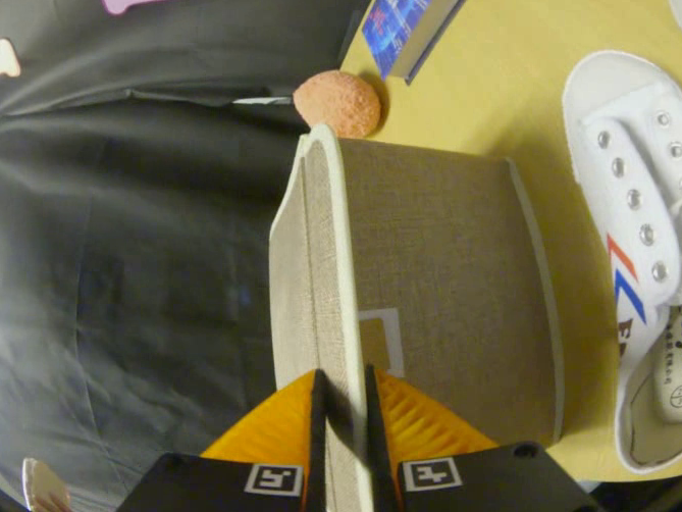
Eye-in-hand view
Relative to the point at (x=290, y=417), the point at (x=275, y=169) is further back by 71cm.
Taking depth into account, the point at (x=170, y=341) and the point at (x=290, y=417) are 64cm apart.
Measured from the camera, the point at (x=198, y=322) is 65cm away.
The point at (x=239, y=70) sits 75cm from the camera.
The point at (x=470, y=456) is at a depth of 7cm.
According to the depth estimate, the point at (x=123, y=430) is 52cm from the camera.
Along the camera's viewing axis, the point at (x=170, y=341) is 62cm out.
